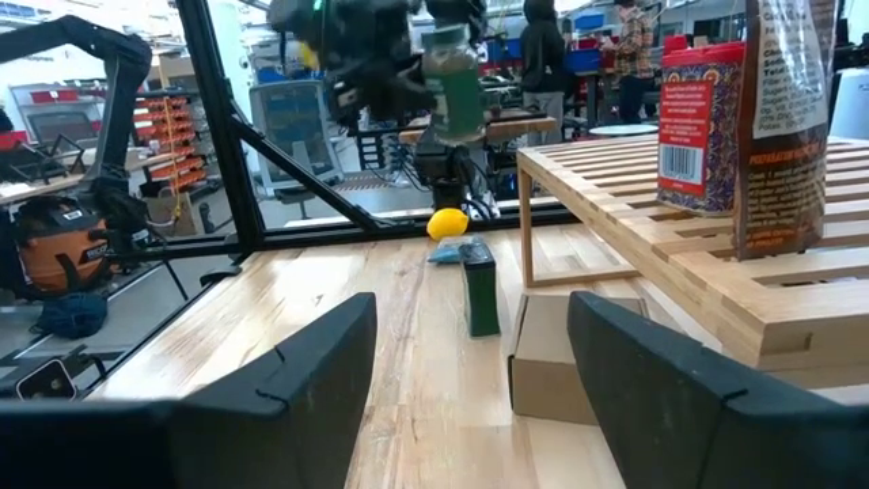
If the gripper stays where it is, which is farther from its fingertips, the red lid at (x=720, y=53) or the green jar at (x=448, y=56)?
The green jar.
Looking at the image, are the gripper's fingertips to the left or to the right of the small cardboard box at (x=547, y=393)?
Left.
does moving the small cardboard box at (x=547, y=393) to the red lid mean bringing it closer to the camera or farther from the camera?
Closer.
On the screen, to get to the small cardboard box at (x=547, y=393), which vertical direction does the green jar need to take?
Down.
